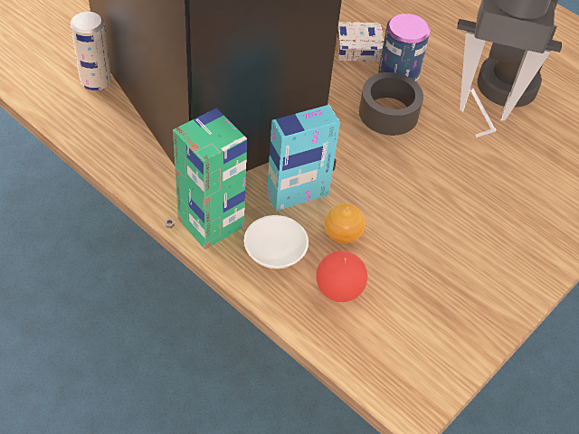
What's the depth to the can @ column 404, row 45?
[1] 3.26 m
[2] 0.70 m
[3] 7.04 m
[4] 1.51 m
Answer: [4] 1.51 m
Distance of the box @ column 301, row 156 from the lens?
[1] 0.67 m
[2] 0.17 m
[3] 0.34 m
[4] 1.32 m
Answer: [4] 1.32 m
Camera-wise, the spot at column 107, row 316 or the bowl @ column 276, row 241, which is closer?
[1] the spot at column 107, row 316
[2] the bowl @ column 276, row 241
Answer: [2] the bowl @ column 276, row 241
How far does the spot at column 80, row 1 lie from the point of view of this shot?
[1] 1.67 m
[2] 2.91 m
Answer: [1] 1.67 m
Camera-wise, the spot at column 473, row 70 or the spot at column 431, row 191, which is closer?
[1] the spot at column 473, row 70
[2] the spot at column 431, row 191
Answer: [1] the spot at column 473, row 70
